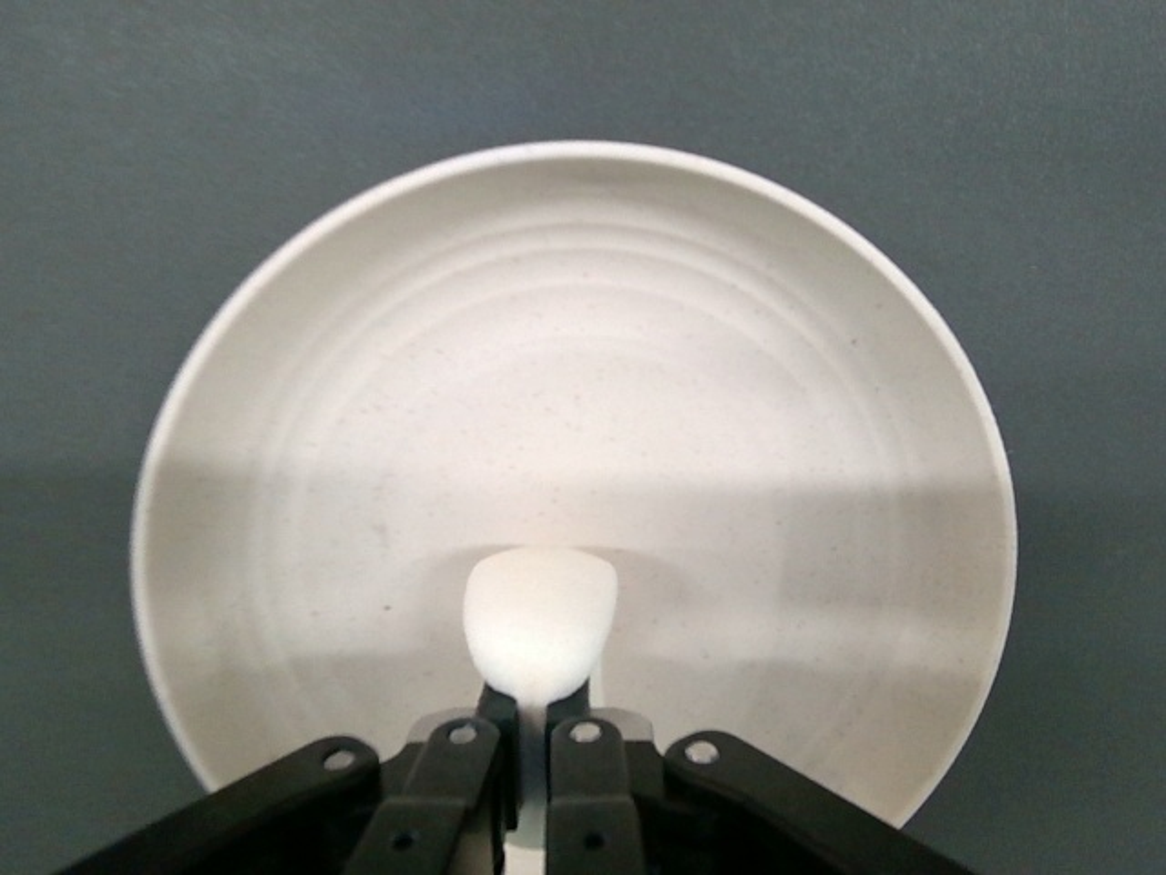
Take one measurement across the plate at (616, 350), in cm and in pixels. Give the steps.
Physical span ≈ 18.8 cm
Edges: (148, 450), (1012, 496)
Span in the image = √((1012 - 148)² + (496 - 450)²) = 865 px
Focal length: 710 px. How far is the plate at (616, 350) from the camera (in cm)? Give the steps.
Distance = focal length × physical span / span in the image = 710 × 18.8 / 865 = 15.4 cm
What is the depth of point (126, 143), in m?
0.162
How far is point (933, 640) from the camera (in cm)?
17.2
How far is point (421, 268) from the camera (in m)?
0.154
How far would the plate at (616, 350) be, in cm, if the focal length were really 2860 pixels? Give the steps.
Distance = focal length × physical span / span in the image = 2860 × 18.8 / 865 = 62.2 cm
